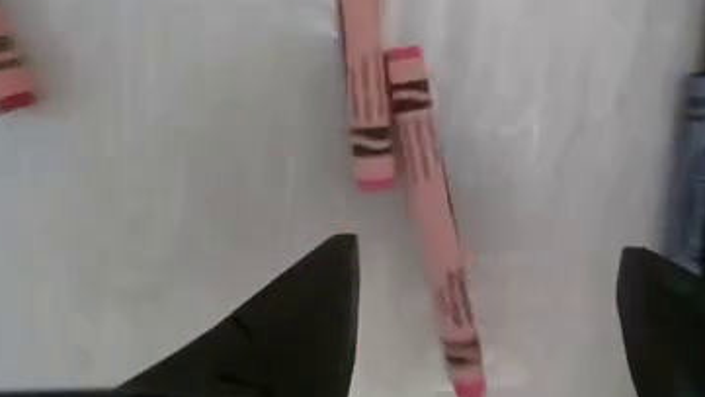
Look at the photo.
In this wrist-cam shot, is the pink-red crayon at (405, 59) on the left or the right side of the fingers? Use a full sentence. The pink-red crayon at (405, 59) lies to the gripper's left.
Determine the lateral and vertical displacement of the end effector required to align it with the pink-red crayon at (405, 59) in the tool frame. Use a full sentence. To center the pink-red crayon at (405, 59) on the tool axis, the gripper moves 0.016 m left and 0.029 m up.
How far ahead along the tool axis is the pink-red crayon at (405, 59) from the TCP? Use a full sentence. In the gripper's forward direction, the gap from the tips to the pink-red crayon at (405, 59) measures 0.042 m.
